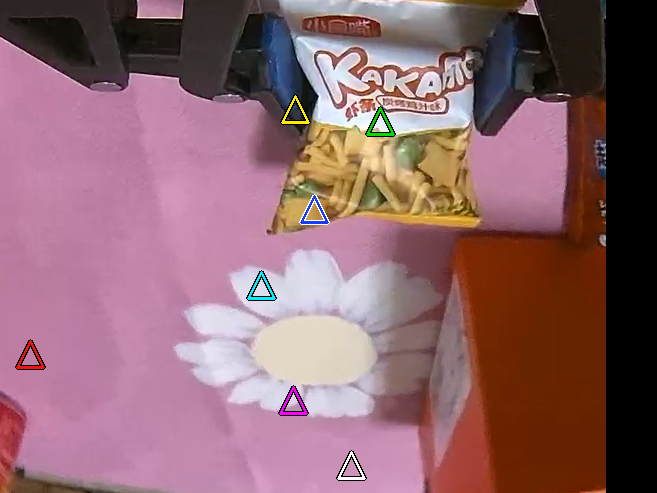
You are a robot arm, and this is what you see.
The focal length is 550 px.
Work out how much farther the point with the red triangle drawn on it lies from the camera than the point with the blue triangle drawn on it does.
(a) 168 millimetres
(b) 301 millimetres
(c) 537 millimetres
a
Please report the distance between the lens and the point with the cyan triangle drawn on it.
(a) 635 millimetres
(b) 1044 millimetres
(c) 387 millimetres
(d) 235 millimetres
d
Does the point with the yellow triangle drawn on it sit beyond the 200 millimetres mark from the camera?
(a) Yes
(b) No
b
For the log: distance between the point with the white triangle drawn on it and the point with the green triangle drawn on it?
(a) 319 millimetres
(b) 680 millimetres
a
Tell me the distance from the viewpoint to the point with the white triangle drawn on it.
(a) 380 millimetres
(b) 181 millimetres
a
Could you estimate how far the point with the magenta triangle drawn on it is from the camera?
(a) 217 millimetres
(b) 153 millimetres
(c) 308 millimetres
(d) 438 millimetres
c
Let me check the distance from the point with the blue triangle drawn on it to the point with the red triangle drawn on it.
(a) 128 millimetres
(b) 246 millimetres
b
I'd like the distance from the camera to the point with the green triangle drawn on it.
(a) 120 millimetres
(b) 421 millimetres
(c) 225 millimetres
a
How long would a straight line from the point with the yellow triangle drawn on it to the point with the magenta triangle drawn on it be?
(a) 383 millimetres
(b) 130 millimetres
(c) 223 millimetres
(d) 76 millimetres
c
